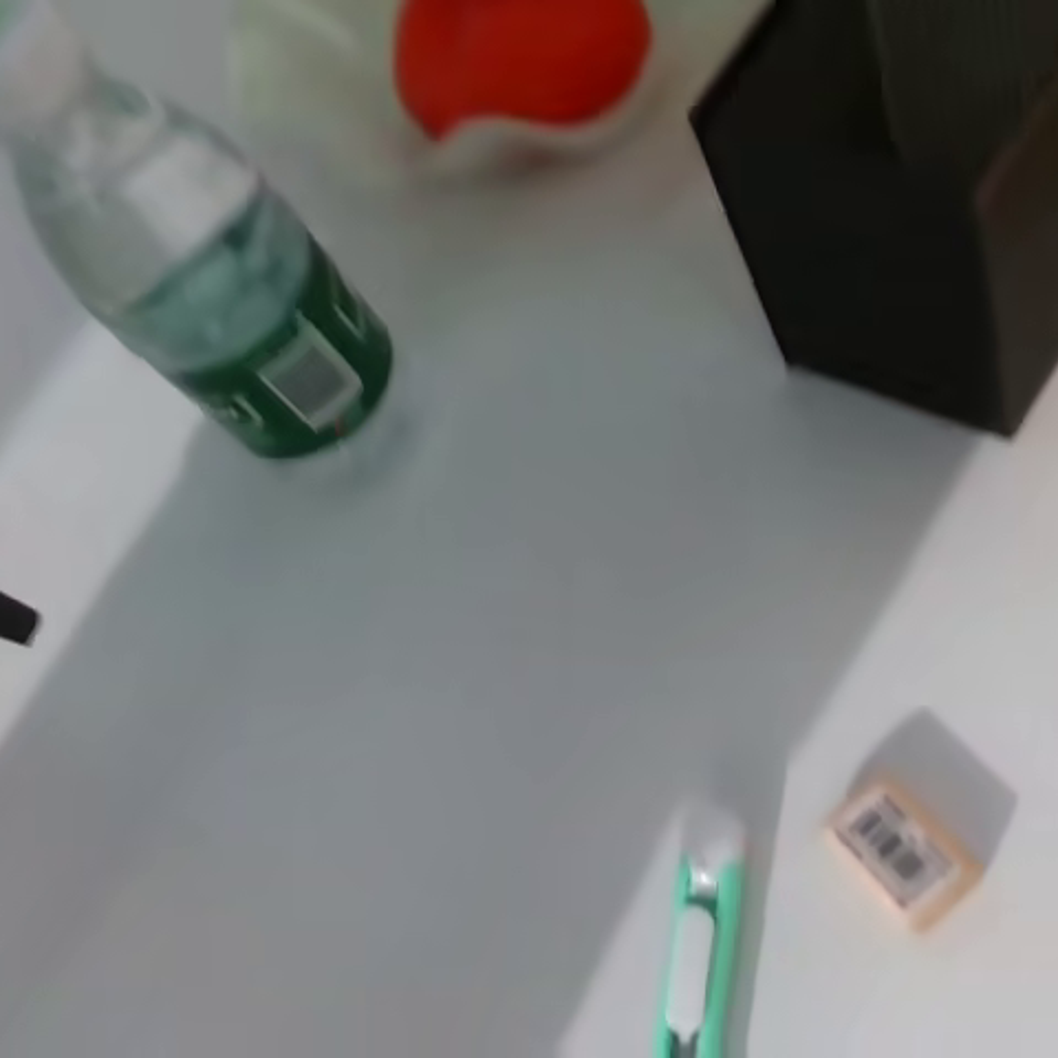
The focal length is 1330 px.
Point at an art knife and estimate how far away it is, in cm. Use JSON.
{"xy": [695, 951], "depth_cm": 31.7}
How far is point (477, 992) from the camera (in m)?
0.343
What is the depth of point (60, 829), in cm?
41.7
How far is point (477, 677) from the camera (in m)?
0.387
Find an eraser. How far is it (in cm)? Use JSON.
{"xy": [904, 843], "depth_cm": 31.1}
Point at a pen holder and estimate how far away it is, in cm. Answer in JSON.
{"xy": [948, 199], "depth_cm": 28.0}
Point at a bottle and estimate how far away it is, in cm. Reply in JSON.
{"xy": [201, 265], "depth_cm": 35.0}
